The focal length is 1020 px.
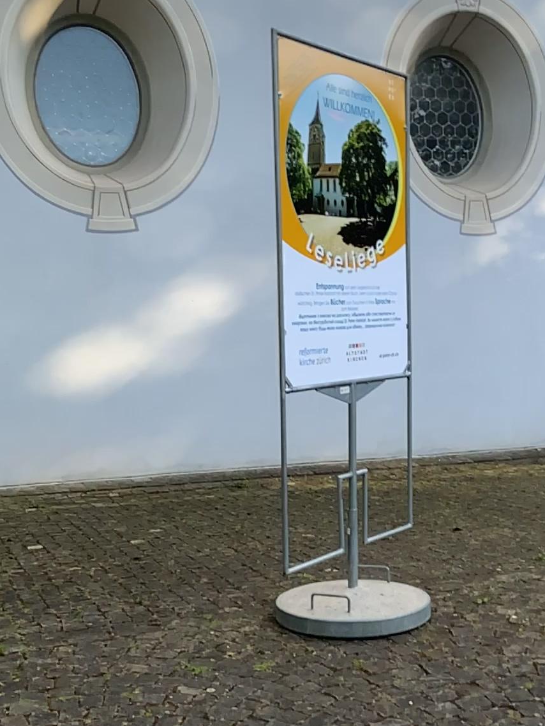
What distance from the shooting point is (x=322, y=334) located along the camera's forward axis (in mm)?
4009

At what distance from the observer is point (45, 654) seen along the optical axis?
12.1 ft

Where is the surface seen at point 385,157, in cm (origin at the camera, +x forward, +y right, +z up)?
(438, 49, 89)

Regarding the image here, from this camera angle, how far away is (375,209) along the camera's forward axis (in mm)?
4322

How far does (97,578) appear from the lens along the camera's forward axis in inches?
187

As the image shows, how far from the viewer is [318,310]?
398cm

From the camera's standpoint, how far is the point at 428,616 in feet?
13.2

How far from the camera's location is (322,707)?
316 centimetres

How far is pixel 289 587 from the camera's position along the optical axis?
4367mm

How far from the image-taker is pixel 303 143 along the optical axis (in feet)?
12.8
